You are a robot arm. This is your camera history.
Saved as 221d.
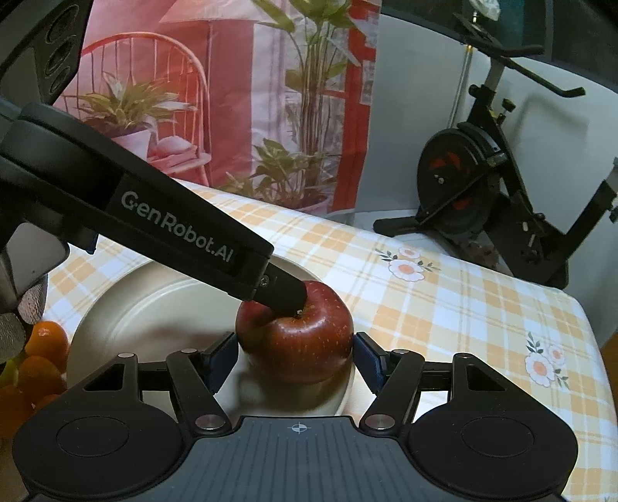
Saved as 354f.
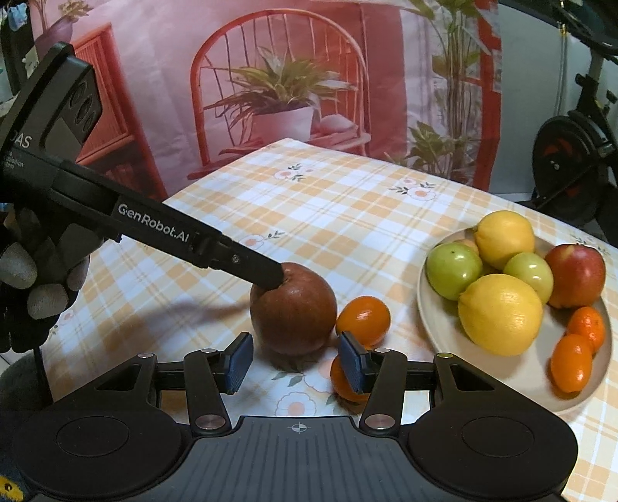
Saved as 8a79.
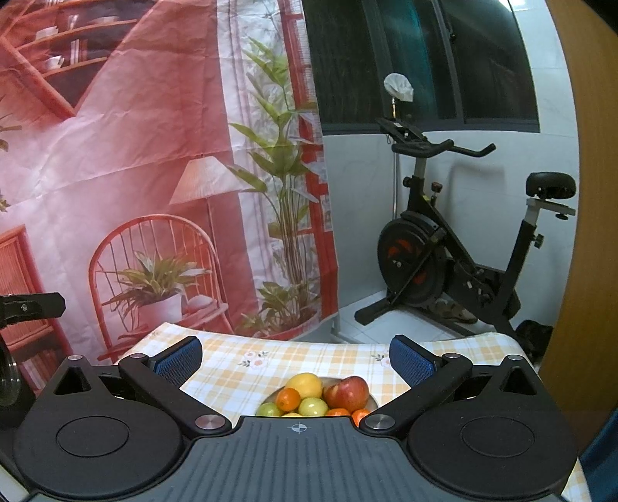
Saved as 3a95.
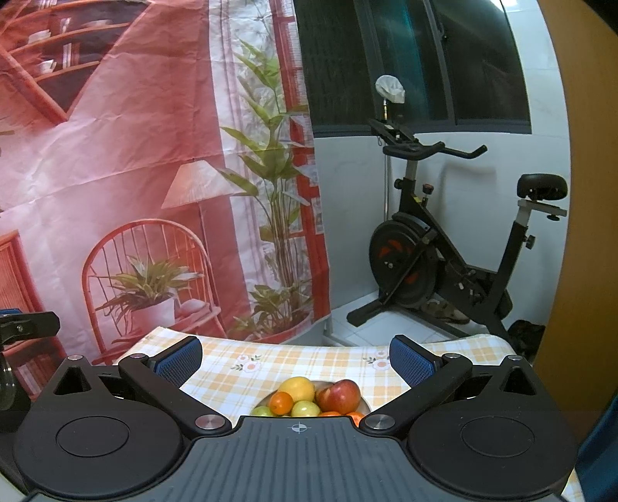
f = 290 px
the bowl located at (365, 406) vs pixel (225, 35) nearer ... The bowl located at (365, 406).
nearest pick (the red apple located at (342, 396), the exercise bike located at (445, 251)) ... The red apple.
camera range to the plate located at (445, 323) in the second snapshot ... 19.8 cm.
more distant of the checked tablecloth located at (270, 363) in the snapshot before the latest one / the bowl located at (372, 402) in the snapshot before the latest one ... The checked tablecloth.
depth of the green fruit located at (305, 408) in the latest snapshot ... 39.3 cm.
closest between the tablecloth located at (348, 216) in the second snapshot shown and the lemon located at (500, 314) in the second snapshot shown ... The lemon.
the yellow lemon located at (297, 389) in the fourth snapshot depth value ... 43.0 cm.
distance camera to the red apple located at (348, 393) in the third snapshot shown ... 38.9 cm.
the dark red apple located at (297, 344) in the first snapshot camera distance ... 12.2 cm.
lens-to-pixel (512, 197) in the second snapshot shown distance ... 114.5 cm.
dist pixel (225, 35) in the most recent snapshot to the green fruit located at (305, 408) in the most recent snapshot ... 105.8 cm.
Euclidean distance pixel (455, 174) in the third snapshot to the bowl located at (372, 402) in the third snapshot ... 132.1 cm.
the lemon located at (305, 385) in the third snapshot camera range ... 42.7 cm.
